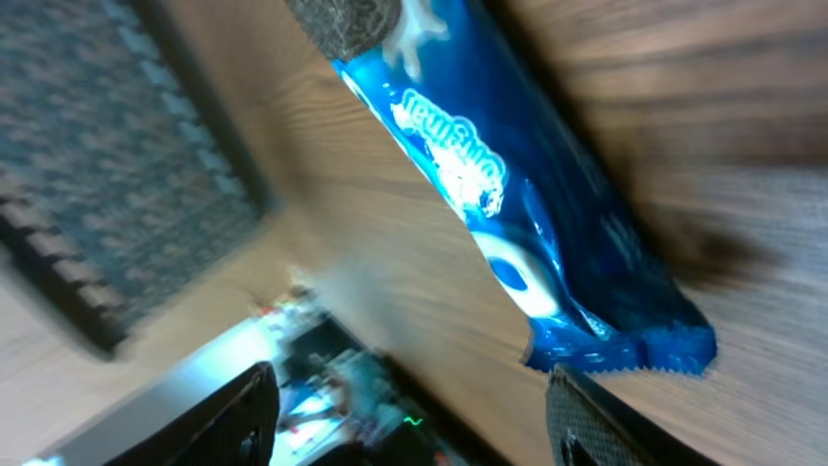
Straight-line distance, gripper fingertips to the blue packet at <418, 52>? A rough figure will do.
8 cm

